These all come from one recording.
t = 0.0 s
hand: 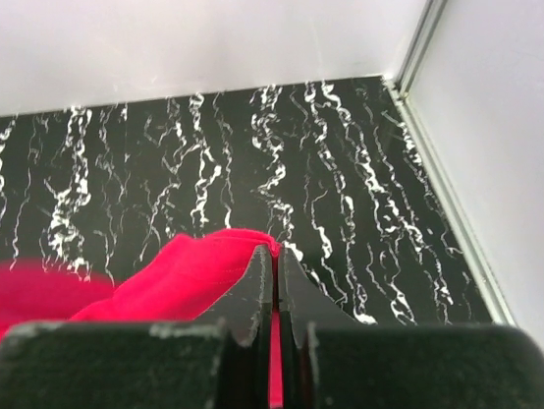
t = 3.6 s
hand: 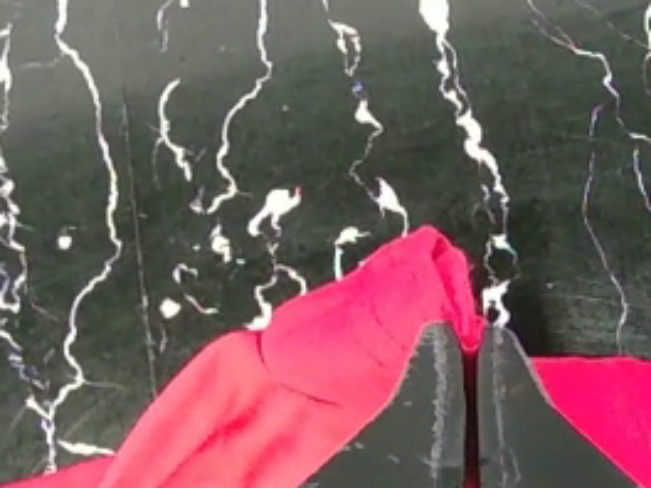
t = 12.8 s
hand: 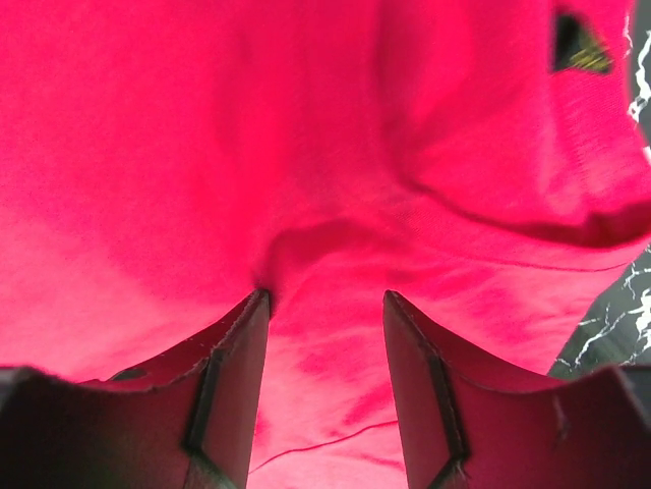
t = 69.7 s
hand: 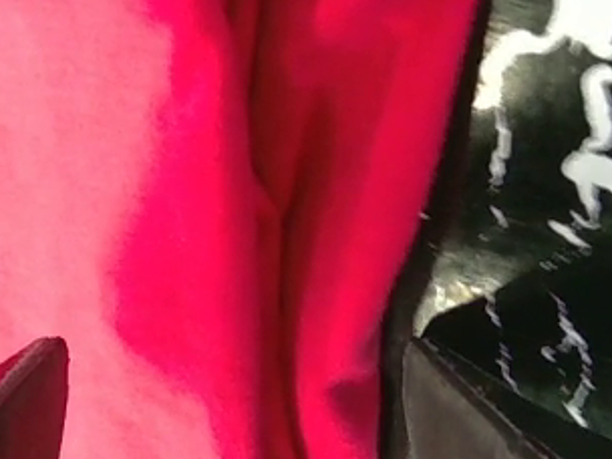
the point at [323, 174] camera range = 12.8cm
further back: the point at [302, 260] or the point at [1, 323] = the point at [1, 323]
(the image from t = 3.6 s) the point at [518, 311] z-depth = 34.8cm
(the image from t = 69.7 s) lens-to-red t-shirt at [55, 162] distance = 15.0cm
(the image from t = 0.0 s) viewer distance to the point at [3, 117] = 70.1cm
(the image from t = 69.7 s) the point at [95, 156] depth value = 14.0cm
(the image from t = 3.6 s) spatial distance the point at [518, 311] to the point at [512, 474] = 26.3cm
